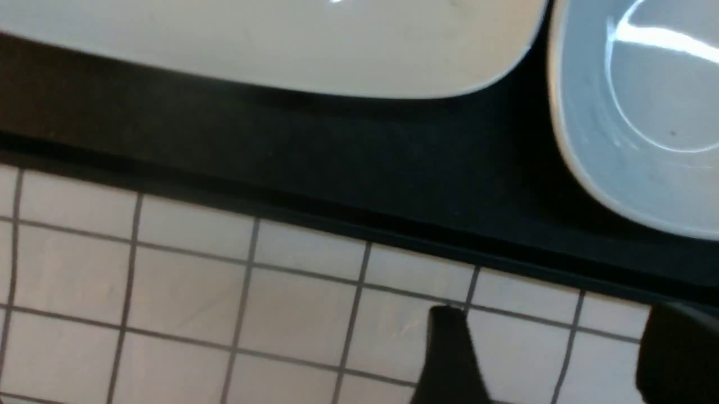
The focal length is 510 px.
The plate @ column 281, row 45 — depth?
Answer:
7.2 inches
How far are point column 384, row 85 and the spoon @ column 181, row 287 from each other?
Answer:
Not in view
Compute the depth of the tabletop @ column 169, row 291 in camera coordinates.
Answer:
7.8 inches
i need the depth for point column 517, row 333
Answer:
8.1 inches
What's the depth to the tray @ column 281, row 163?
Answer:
7.5 inches
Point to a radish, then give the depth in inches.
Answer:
Not visible
